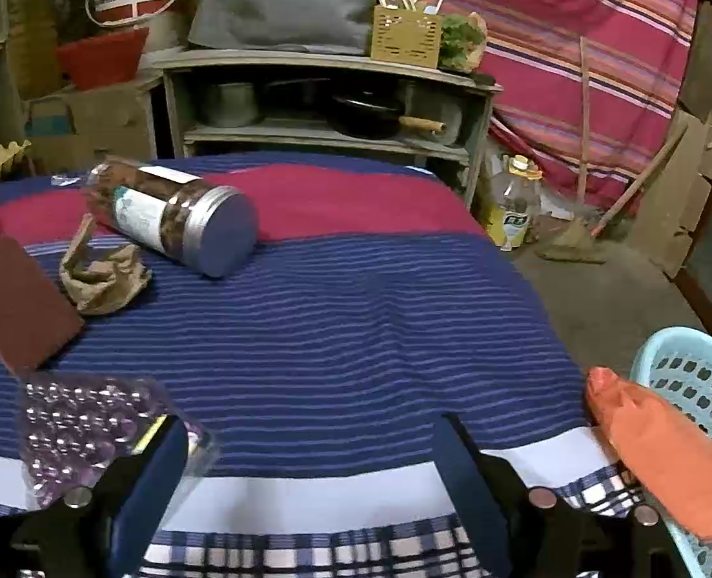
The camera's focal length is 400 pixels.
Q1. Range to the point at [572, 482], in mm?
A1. 154

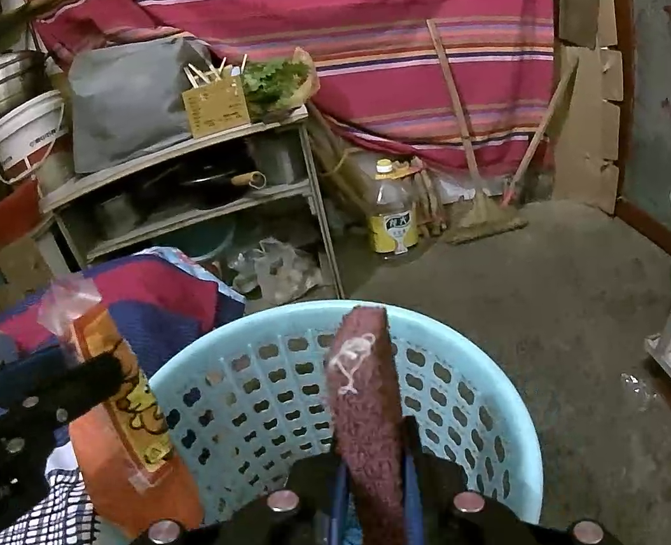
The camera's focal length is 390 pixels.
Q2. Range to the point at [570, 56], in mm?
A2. 1182

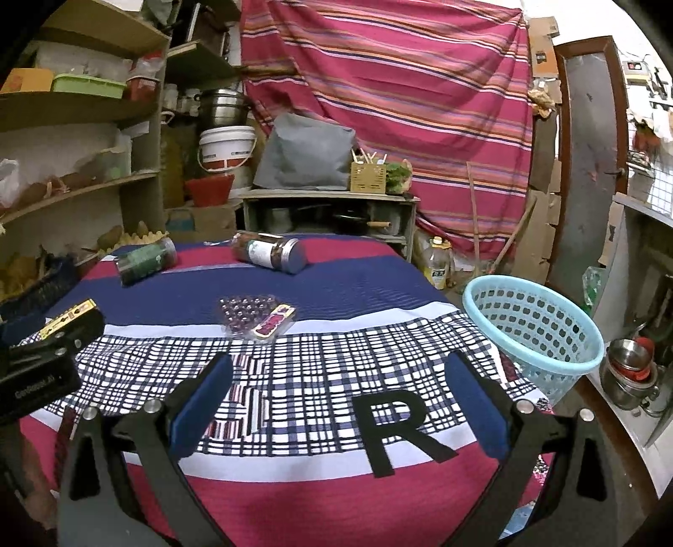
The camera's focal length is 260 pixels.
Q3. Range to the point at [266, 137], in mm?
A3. 1257

